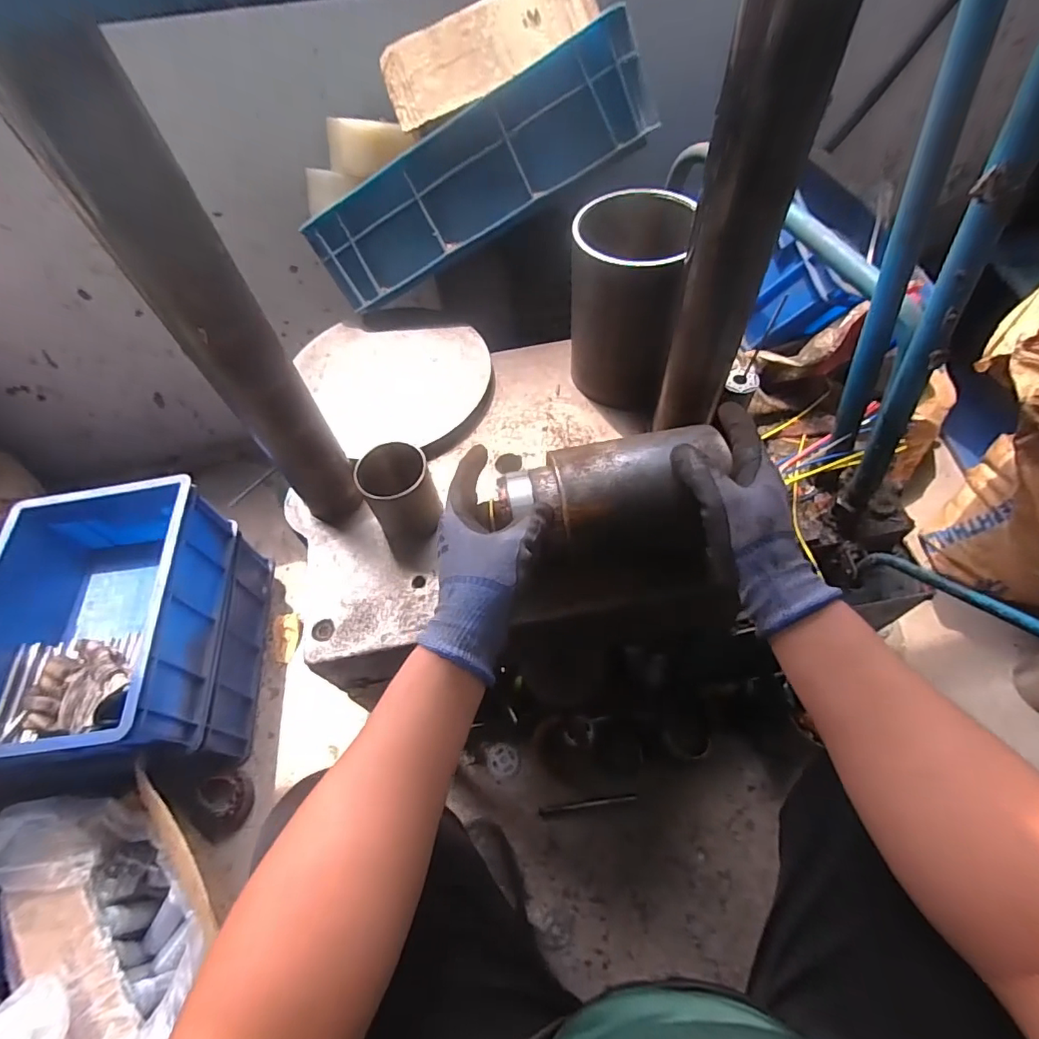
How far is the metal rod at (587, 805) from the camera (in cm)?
76.3
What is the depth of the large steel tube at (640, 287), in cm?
57.4
